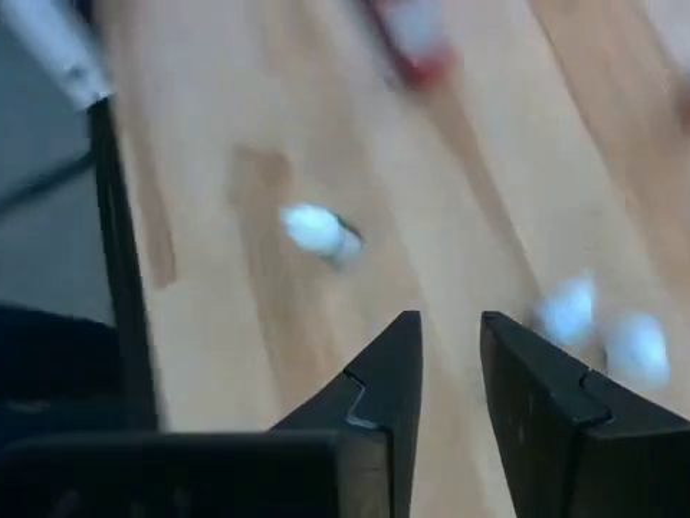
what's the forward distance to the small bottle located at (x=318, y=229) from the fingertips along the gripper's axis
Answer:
83 millimetres
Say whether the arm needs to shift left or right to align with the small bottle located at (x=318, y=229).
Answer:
left
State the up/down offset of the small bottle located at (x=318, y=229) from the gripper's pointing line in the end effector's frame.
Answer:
up: 1 millimetre
